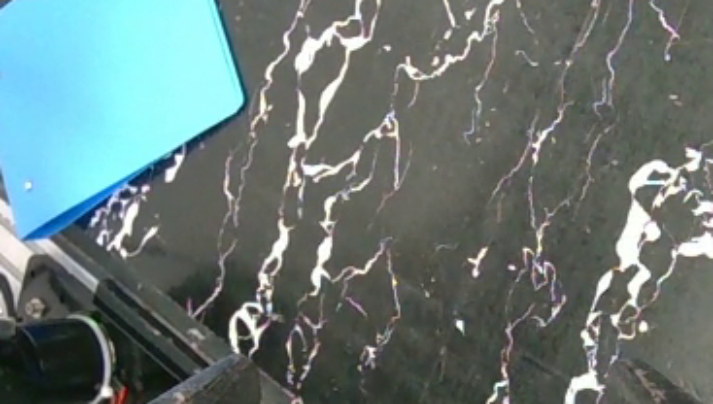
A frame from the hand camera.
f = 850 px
From the viewpoint of this photo, pixel (601, 228) is 380 millimeters away.
Of pixel (18, 187) and pixel (490, 133), the one farther from the camera is pixel (18, 187).
Seen from the camera, pixel (457, 67) lies at a depth of 431 millimeters.
Pixel (399, 117) has a depth from the camera of 454 millimeters.
Pixel (381, 241) is at a depth of 461 millimeters.
